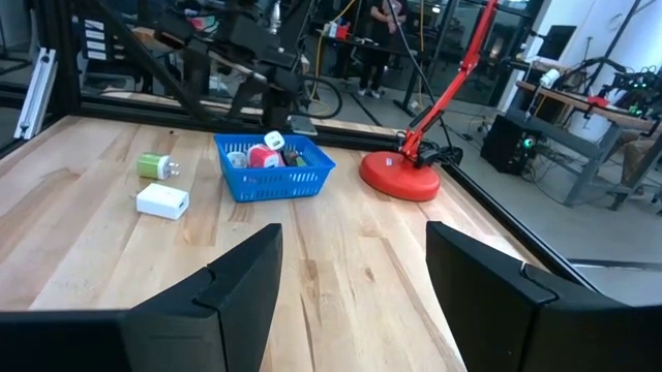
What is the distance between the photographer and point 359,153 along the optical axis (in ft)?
2.321

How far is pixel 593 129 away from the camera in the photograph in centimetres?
294.8

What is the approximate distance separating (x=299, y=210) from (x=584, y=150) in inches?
126.27

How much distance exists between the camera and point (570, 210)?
2.815m

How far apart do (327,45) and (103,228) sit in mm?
3996

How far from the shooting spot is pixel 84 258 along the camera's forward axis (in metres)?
0.318

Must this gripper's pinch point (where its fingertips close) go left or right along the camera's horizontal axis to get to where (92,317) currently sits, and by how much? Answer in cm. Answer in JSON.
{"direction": "left", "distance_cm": 3.5}

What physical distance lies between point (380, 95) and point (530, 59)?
1.882 meters

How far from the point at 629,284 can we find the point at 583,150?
4.042ft

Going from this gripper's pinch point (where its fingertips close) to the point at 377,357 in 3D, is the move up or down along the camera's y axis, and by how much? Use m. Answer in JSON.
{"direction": "down", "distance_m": 0.134}

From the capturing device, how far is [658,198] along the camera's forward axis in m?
3.316

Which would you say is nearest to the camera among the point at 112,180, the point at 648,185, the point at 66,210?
the point at 66,210

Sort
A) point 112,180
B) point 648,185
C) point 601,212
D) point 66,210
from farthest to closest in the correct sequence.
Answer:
point 648,185 > point 601,212 > point 112,180 > point 66,210

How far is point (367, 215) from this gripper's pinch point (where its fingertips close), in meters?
0.392

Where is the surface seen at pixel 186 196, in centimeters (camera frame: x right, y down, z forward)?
(-17.2, 1.7, 40.9)

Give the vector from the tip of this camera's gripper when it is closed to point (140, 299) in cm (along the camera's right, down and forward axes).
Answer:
(-17.5, 8.3, 18.4)

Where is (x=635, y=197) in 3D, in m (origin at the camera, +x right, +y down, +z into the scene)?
(3.123, 0.151, 3.390)

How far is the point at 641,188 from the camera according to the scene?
3377mm

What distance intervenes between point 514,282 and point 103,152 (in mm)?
567

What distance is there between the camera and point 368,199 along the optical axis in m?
0.540

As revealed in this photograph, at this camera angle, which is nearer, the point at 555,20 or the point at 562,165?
the point at 562,165

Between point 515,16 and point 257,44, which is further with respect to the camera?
point 515,16

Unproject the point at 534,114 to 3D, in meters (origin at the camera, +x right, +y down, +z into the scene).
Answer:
(2.174, -0.728, 3.534)

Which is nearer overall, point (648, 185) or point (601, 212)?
point (601, 212)

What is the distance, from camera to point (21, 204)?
36.3cm

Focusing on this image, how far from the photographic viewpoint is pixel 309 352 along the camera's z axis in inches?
11.16

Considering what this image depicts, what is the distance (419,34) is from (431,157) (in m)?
4.384
